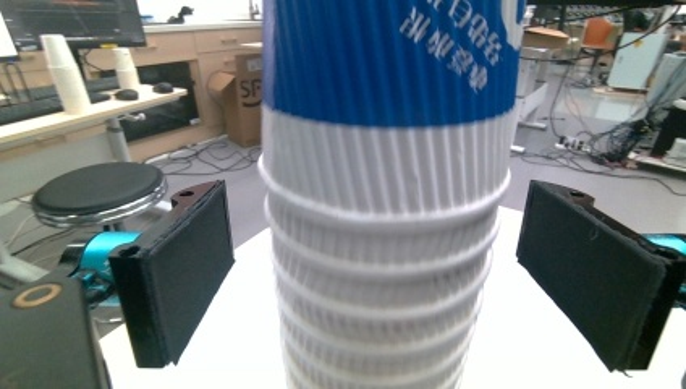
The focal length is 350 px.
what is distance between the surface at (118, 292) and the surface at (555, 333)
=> I'd say 452 mm.
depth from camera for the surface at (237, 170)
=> 2328 mm or so.
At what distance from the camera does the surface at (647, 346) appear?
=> It's roughly 65 mm from the lens.
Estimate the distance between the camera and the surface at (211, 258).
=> 85 mm or so.
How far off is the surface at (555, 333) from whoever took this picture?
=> About 391 mm.
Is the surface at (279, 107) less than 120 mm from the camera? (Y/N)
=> Y
